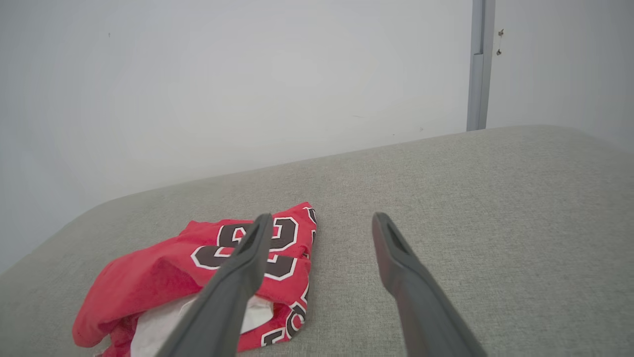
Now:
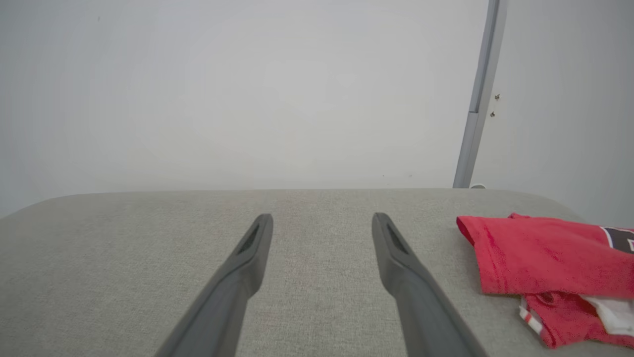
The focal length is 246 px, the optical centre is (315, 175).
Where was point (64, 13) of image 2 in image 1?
[77, 34]
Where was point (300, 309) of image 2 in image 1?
[320, 246]
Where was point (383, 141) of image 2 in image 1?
[389, 100]
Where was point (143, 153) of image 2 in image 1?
[171, 150]
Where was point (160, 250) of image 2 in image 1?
[198, 222]
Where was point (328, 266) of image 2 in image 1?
[341, 211]
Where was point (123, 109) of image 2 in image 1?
[145, 113]
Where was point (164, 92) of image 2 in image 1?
[178, 90]
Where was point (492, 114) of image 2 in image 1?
[498, 52]
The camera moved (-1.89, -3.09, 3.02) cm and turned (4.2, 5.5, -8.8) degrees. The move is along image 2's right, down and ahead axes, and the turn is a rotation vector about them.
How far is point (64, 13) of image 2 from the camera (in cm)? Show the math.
In image 1: (77, 34)
Lens distortion: too large to triangulate
Depth by eye ≈ 46.4 cm
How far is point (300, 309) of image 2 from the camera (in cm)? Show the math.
In image 1: (320, 246)
Lens distortion: small
Corrected for the turn = (320, 246) rotated by (-4.2, -5.5, 8.8) degrees = (284, 264)
Disparity in y = 264 − 309 = -45 px
Pixels from centre = 264 − 175 = 89 px
Depth = (focal length × move down − pixels from centre × move ahead) / disparity = (246 × (-3.09) − 89 × 3.02) / (-45) = (-760.14 − 268.78) / (-45) = -1028.92 / (-45) = 22.9 cm
